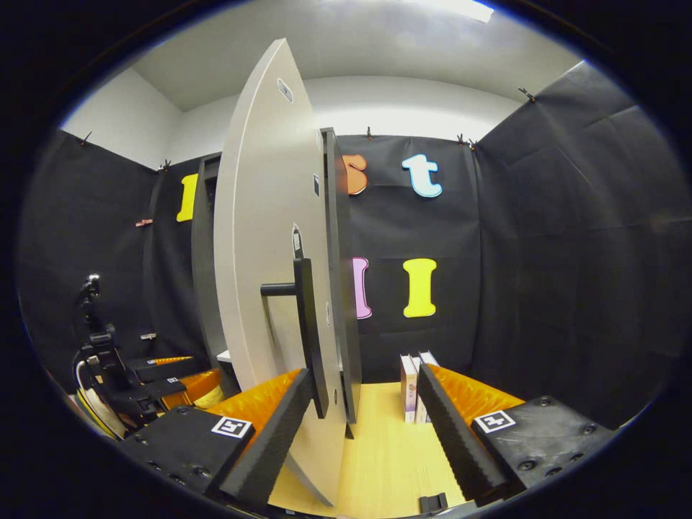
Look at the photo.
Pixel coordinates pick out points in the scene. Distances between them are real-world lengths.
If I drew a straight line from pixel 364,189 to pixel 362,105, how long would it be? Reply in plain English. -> Estimated: 761 mm.
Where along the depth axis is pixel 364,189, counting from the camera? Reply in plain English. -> It's about 1093 mm away.
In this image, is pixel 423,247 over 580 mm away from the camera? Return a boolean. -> true
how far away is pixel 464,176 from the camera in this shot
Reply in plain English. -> Estimated at 1092 mm.
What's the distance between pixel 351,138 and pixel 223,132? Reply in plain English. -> roughly 850 mm
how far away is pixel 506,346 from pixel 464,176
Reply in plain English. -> Best guess: 1021 mm.
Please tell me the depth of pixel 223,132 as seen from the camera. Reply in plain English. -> The depth is 1139 mm.
